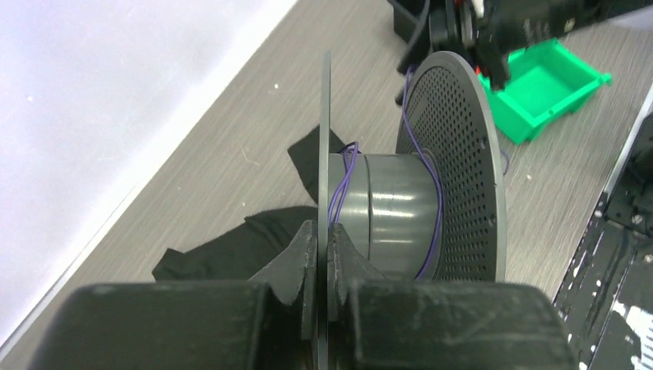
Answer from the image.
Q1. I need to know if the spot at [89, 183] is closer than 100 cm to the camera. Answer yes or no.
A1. yes

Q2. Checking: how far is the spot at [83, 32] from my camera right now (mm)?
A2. approximately 494 mm

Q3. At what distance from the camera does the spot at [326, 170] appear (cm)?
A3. approximately 12.5 cm

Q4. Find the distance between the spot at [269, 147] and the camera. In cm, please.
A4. approximately 64.3 cm

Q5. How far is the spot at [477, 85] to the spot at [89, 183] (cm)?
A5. approximately 68.4 cm

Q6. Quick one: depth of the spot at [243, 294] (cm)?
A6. approximately 3.3 cm

